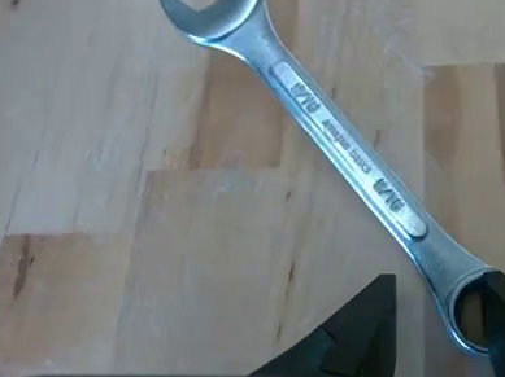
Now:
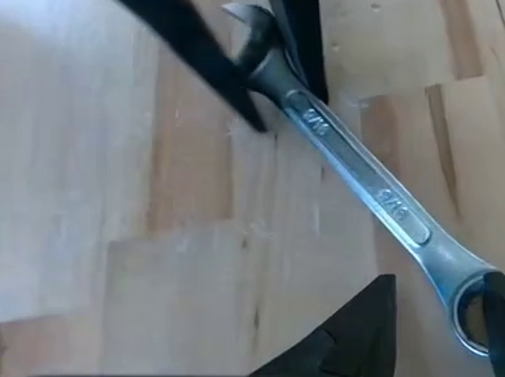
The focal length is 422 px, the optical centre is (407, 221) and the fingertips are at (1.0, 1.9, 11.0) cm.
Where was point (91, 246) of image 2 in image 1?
[130, 172]
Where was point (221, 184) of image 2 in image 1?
[270, 131]
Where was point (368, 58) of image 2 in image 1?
[438, 24]
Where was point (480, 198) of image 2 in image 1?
out of view
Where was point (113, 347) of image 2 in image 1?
[141, 279]
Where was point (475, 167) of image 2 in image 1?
out of view
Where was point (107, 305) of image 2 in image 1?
[139, 235]
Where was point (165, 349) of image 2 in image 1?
[194, 290]
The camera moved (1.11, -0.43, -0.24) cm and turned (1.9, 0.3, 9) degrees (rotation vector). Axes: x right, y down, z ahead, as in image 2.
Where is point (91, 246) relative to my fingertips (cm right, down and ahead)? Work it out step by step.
Match in image 1: (130, 172)
Lens distortion: small
Corrected for the turn = (130, 172) rotated by (-1.9, -0.3, -9) degrees = (124, 230)
Disparity in x = 124 - 91 = 33 px
Pixels from centre = 124 - 407 = -283 px
Depth = (focal length × move right - pixels from centre × move ahead) / disparity = (422 × 1.11 - (-283) × (-0.24)) / 33 = (468.42 - 67.92) / 33 = 400.5 / 33 = 12.1 cm
Right of the camera = (x - centre x) × depth / focal length = (91 - 407) × 12.1 / 422 = -9.1 cm
Down from the camera = (y - centre y) × depth / focal length = (246 - 221) × 12.1 / 422 = 0.7 cm
From the fingertips = (right, down, depth) - fingertips = (-9.1, 0.7, 12.1) - (1.0, 1.9, 11.0) = (-10.1, -1.2, 1.1) cm
Between the fingers? no
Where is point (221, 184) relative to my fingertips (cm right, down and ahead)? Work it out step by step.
Match in image 1: (270, 131)
Lens distortion: small
Corrected for the turn = (270, 131) rotated by (-1.9, -0.3, -9) degrees = (257, 168)
Disparity in x = 257 - 221 = 36 px
Pixels from centre = 257 - 407 = -150 px
Depth = (focal length × move right - pixels from centre × move ahead) / disparity = (422 × 1.11 - (-150) × (-0.24)) / 36 = (468.42 - 36) / 36 = 432.42 / 36 = 12.0 cm
Right of the camera = (x - centre x) × depth / focal length = (221 - 407) × 12.0 / 422 = -5.3 cm
Down from the camera = (y - centre y) × depth / focal length = (184 - 221) × 12.0 / 422 = -1.1 cm
From the fingertips = (right, down, depth) - fingertips = (-5.3, -1.1, 12.0) - (1.0, 1.9, 11.0) = (-6.3, -3.0, 1.0) cm
Between the fingers? no
